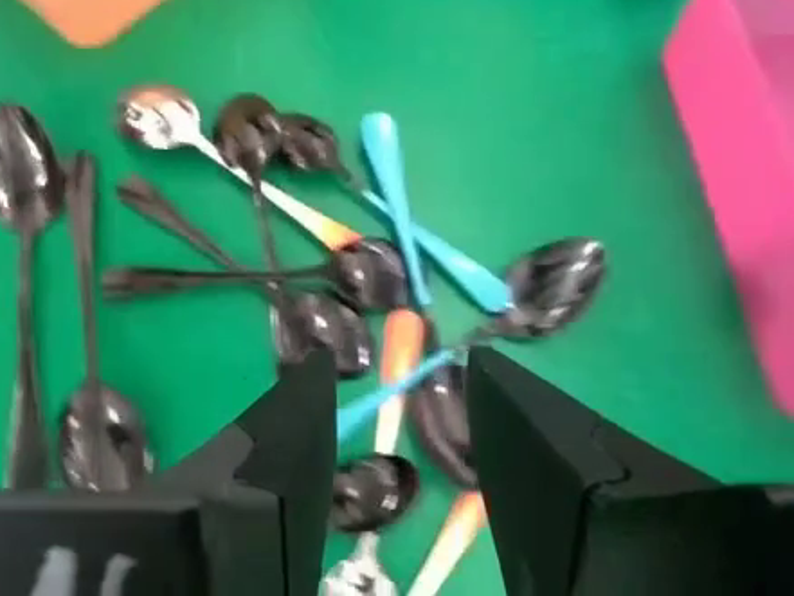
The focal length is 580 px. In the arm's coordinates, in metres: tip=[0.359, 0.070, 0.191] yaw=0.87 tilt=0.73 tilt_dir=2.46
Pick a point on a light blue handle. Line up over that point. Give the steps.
Light blue handle: pixel (355, 415)
Spot straight below the gripper: (366, 450)
Error right in the image ≈ -0.006 m
Error up in the image ≈ 0.018 m
Image right, in the arm's axes = (cos(yaw), sin(yaw)) = (cos(0.87), sin(0.87)) = (0.645, 0.764)
Image up, in the arm's axes = (-sin(yaw), cos(yaw)) = (-0.764, 0.645)
Move = error right * image right + error up * image up = -0.006 * (0.645, 0.764) + 0.018 * (-0.764, 0.645) = (-0.018, 0.007) m
Target = tip + move = (0.359, 0.070) + (-0.018, 0.007) = (0.341, 0.077) m
Length of the move = sqrt((-0.018)^2 + 0.007^2) = 0.019 m
Lined up before the move (within 0.02 m)? 0.019 < 0.02, so yes
